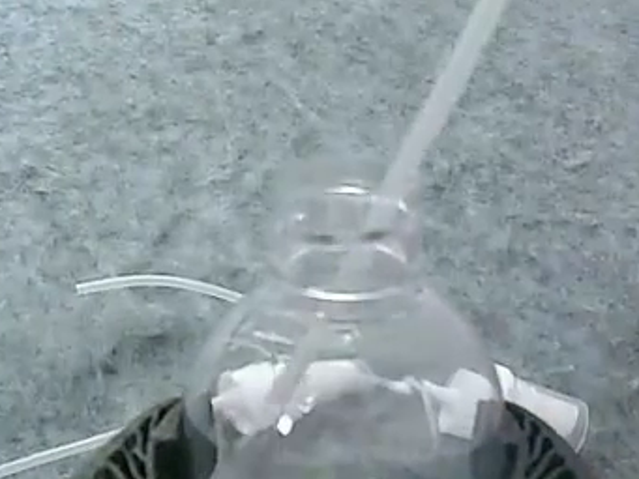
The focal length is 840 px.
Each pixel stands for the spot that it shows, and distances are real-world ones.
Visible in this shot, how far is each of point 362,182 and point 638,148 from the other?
12.2 cm

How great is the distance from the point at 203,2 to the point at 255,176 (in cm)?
10.5

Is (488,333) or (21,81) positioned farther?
(21,81)

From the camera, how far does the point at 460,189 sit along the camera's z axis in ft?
1.04

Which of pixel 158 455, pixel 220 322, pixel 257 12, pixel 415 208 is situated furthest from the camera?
pixel 257 12

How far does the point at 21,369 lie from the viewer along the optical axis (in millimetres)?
249

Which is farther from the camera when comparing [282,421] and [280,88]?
[280,88]

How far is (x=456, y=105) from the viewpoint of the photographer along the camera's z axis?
347 millimetres

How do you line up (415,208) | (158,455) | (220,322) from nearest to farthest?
1. (158,455)
2. (220,322)
3. (415,208)

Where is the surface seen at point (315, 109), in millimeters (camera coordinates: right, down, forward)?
(-1, -51, 335)

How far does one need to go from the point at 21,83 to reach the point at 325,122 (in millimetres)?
113

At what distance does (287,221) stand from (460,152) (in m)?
0.08

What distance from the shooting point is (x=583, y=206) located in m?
0.32

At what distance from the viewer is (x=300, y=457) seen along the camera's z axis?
0.12 meters

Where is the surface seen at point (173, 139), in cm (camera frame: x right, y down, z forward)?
(-5.3, -3.7, 31.5)

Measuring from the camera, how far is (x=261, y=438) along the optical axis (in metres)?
0.12

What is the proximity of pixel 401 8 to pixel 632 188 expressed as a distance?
0.443ft

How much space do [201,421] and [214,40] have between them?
0.26 metres

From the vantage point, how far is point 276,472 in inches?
4.80

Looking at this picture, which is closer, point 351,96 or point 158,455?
point 158,455

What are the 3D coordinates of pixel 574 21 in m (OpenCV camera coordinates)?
(0.122, -0.104, 0.398)

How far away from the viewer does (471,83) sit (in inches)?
14.13

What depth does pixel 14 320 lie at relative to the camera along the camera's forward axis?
10.21 inches
